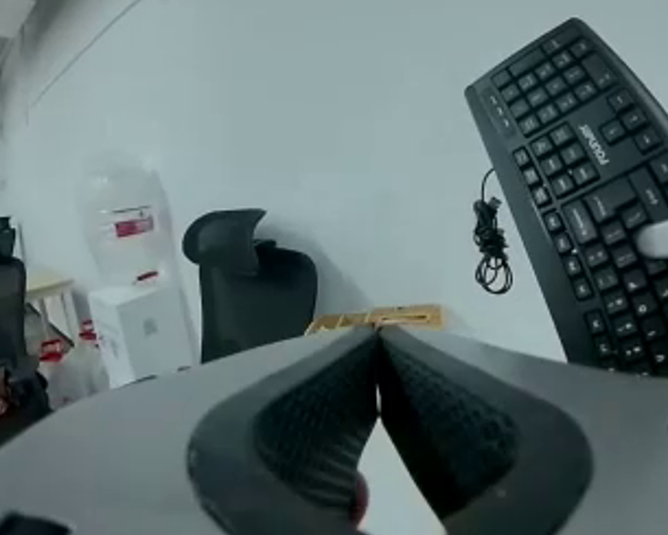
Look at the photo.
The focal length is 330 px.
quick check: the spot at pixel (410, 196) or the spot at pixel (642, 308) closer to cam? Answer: That's the spot at pixel (642, 308).
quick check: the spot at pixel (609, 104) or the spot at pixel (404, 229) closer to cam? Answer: That's the spot at pixel (609, 104).
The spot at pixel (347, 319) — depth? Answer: Around 89.9 centimeters.
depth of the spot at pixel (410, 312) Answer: The spot at pixel (410, 312) sits about 83.1 centimeters away.
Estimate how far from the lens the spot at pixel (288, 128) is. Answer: The camera is 92.2 centimeters from the spot at pixel (288, 128).
